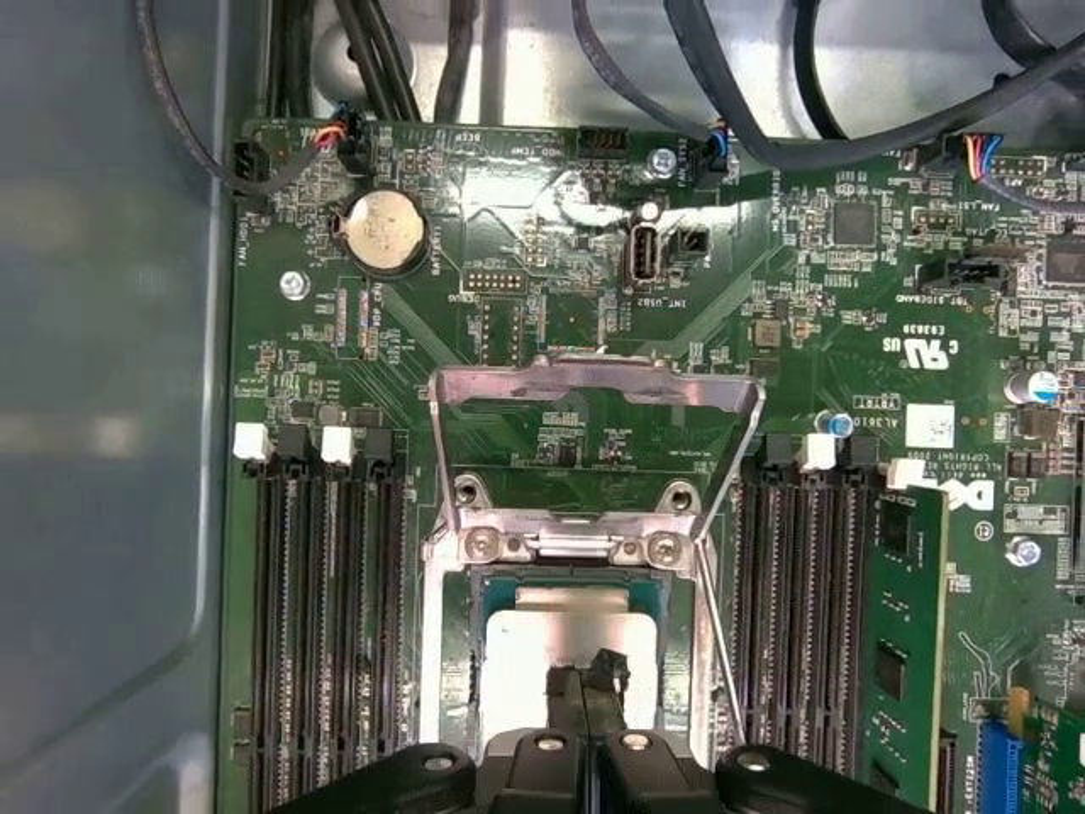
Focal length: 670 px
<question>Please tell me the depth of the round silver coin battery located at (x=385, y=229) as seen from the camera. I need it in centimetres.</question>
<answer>Roughly 17.0 centimetres from the viewpoint.</answer>
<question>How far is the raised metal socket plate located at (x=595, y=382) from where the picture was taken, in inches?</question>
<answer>Roughly 6.6 inches from the viewpoint.</answer>
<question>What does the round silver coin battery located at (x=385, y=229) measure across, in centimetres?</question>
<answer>I'd estimate 2.4 centimetres.</answer>
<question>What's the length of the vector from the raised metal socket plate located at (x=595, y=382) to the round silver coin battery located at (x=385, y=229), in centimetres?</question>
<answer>Around 6.6 centimetres.</answer>
